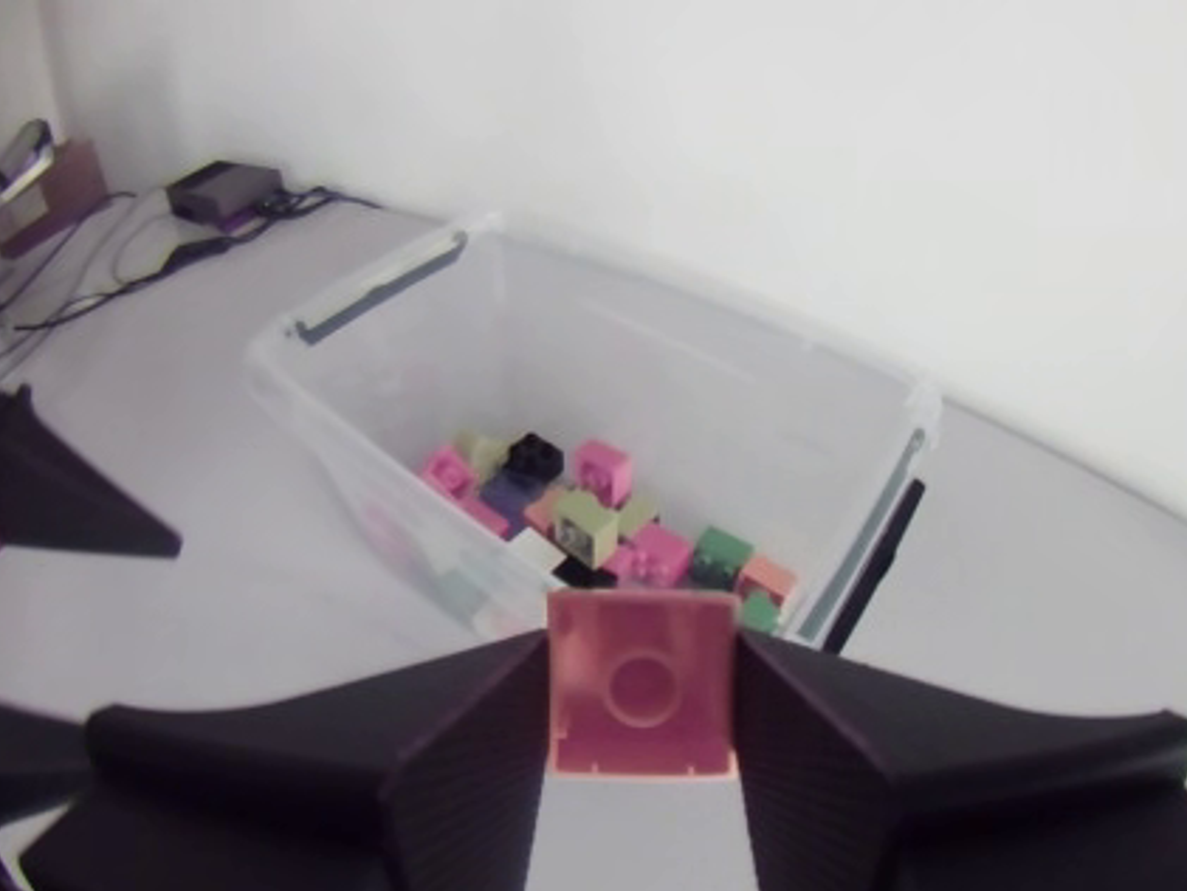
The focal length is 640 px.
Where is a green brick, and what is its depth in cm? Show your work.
Pixel: (585, 525)
Edges: (556, 503), (612, 550)
Size in pixels = √((612 − 556)² + (550 − 503)²) = 73 px
Real size ≈ 4.0 cm
Depth = focal length × real size ÷ size in pixels = 640 × 4.0 ÷ 73 = 35.1 cm
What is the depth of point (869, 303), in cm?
53.7
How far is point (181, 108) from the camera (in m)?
0.86
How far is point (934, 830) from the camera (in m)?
0.04
